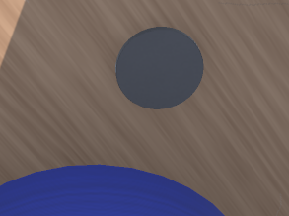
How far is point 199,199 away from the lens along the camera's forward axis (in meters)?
0.184

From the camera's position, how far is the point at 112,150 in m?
0.177

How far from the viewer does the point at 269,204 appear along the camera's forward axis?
0.624 feet

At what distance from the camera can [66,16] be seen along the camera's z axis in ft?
0.520

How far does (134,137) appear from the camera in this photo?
0.176 metres

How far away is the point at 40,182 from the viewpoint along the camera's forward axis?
0.173 metres
